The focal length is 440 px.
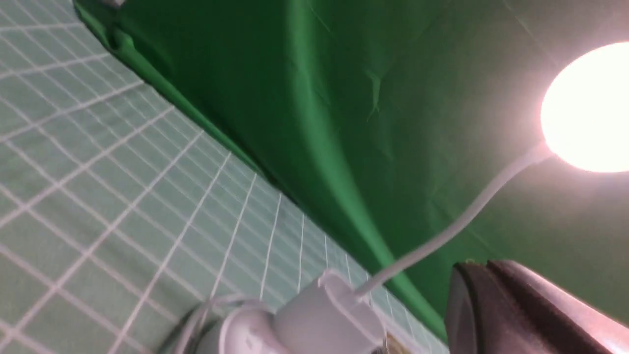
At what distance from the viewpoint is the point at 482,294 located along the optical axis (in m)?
0.099

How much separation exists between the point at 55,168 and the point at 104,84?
0.626 feet

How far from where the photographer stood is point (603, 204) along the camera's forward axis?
691 millimetres

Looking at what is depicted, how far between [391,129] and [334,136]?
85 mm

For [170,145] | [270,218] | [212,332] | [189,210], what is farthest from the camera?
[270,218]

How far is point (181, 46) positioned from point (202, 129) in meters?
0.115

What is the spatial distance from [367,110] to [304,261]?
23.6cm

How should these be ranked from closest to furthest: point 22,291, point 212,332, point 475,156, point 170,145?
point 22,291, point 212,332, point 170,145, point 475,156

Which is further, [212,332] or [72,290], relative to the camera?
[212,332]

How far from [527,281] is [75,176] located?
0.355m

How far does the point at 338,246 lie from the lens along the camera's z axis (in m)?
0.714

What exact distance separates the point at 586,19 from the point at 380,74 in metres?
0.274

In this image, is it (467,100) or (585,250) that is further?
(585,250)

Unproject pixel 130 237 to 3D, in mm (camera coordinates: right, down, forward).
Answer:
(-149, 44, 357)

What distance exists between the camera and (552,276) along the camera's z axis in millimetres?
751

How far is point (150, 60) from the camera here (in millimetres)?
607

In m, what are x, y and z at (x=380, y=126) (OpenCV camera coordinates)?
(0.094, -0.083, 0.652)

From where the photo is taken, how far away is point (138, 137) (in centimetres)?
47.9

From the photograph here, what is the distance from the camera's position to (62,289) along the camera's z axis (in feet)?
0.905

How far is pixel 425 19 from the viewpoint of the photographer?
1.944 feet

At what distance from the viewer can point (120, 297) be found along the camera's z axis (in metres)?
0.306

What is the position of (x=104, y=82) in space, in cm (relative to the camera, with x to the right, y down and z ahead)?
(-24.2, -11.4, 50.9)

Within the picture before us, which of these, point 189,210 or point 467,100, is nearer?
point 189,210
